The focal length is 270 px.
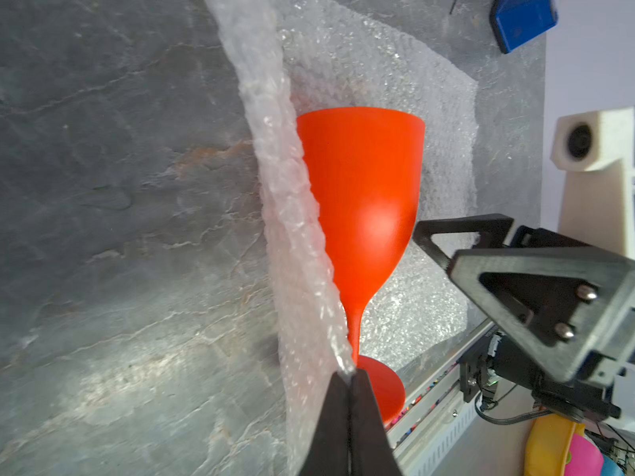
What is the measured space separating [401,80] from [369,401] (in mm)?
276

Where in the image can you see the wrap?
[288,198]

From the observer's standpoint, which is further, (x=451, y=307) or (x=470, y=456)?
(x=470, y=456)

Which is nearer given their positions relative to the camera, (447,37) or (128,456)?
(128,456)

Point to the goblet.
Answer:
[364, 193]

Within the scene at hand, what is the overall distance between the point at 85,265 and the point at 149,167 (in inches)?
2.14

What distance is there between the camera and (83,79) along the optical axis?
0.134 metres

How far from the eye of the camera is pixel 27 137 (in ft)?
0.414

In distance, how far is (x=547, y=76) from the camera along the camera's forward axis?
51.3 cm

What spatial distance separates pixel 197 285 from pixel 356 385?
0.125 m

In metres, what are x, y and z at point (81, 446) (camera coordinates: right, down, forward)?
(-0.116, 0.097, 0.144)

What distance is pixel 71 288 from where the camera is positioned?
0.138 m

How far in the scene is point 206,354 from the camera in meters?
0.175

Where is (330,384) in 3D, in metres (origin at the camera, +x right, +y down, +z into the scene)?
(0.004, 0.041, 0.079)

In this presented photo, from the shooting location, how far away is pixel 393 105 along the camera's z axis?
25.5cm

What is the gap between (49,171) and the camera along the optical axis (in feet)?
0.429

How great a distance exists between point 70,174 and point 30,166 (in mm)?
12

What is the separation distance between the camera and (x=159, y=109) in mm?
152

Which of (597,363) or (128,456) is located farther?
(128,456)
